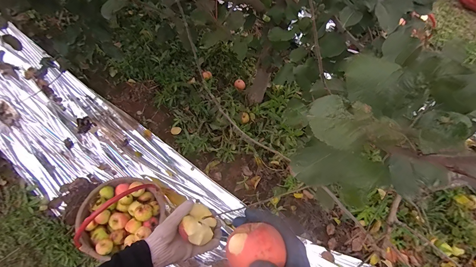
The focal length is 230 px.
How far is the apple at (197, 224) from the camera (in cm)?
49.0
